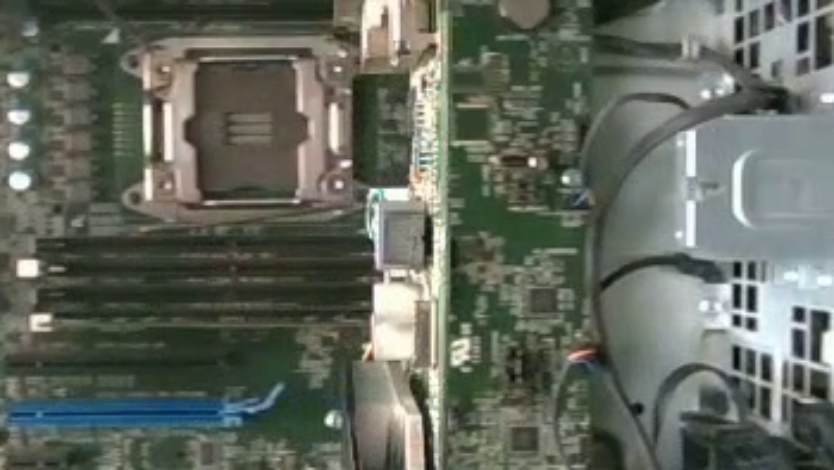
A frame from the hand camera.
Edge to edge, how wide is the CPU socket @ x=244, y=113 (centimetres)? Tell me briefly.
The physical width of the CPU socket @ x=244, y=113 comes out to 8.3 centimetres.

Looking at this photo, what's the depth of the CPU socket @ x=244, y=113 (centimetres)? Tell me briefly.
Relative to the camera, the CPU socket @ x=244, y=113 sits at a depth of 38.4 centimetres.

